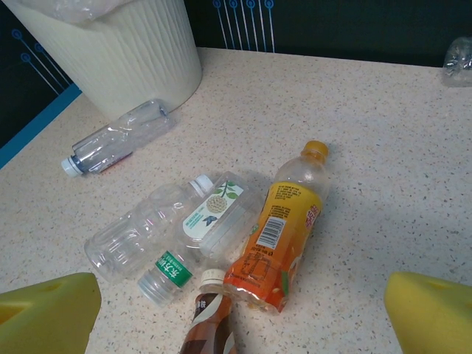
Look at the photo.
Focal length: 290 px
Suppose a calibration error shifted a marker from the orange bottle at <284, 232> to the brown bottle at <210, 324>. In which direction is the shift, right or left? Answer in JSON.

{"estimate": "left"}

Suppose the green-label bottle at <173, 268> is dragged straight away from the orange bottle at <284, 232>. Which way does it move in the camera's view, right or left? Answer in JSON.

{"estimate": "left"}

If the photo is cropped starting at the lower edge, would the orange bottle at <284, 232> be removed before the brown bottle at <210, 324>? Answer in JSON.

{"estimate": "no"}

